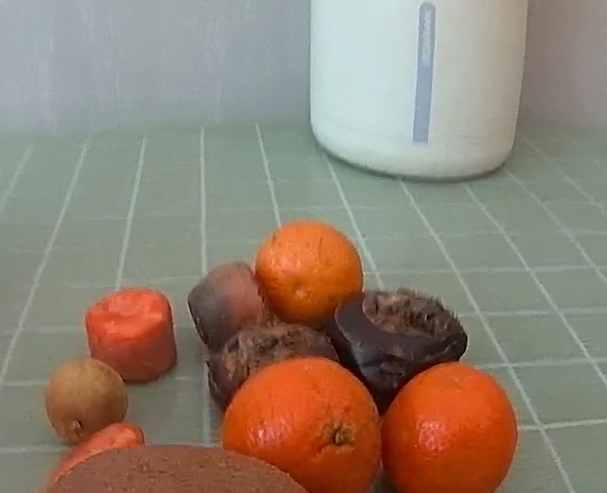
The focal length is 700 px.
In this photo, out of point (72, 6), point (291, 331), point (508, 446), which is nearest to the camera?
point (508, 446)

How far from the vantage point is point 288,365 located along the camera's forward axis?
0.181m

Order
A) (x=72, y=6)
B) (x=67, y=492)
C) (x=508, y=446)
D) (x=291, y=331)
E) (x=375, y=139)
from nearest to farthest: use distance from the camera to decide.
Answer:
(x=67, y=492) < (x=508, y=446) < (x=291, y=331) < (x=375, y=139) < (x=72, y=6)

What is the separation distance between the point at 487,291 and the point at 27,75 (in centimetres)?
35.9

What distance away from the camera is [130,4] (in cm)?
46.1

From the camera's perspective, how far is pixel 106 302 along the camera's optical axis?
0.239m

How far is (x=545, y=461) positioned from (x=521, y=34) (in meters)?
0.274

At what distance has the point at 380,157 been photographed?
15.66 inches

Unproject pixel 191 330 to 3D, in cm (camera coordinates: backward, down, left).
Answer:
(-26.3, 3.2, 4.3)

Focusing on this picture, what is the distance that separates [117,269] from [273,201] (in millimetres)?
102

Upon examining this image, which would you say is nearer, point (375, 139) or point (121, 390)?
point (121, 390)

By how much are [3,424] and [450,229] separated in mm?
233

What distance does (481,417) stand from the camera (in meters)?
0.180

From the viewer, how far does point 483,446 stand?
6.99 inches

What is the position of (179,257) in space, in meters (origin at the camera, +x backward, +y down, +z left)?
(-0.315, 0.005, 0.056)

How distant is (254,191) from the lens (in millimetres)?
381

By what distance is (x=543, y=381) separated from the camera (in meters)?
0.244

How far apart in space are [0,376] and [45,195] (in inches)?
6.35

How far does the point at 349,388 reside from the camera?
0.583 ft

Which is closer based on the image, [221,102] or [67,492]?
[67,492]

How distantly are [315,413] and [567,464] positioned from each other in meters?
0.096

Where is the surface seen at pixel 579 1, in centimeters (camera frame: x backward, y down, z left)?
(-48.7, -19.2, -21.7)

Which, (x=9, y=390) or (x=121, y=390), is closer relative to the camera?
(x=121, y=390)
